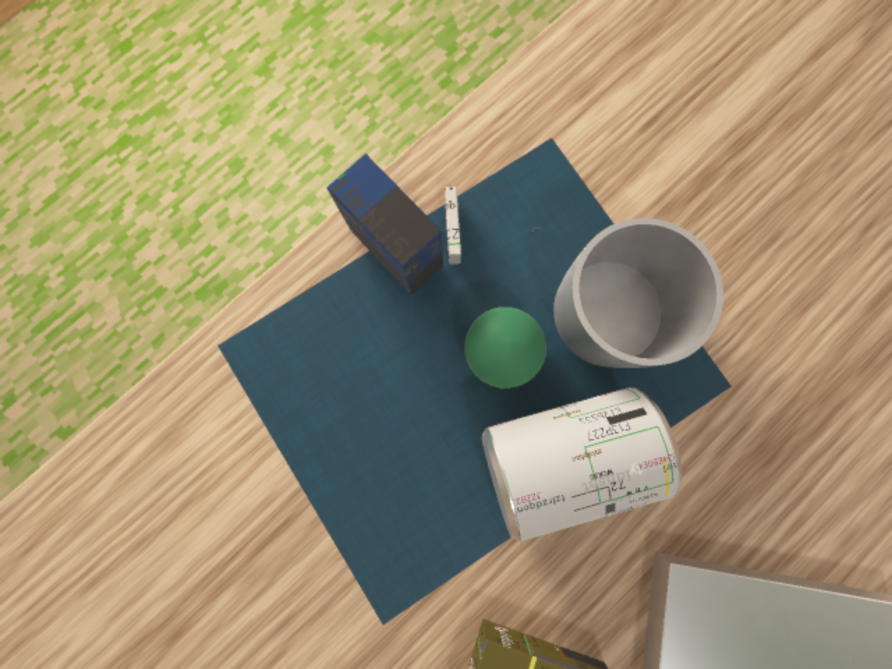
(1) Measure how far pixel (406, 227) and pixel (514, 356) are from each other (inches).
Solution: 4
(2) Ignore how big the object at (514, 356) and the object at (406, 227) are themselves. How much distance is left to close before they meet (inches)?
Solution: 2
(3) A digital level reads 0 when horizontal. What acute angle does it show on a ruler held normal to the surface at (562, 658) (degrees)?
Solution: 0
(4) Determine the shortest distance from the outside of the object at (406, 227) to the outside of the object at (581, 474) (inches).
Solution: 4
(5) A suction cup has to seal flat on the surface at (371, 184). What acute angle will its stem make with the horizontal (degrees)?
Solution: 90
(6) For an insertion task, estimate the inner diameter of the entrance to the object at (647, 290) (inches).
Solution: 3
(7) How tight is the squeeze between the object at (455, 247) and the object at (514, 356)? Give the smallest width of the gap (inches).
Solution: 2
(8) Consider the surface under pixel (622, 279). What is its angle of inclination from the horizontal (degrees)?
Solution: 0
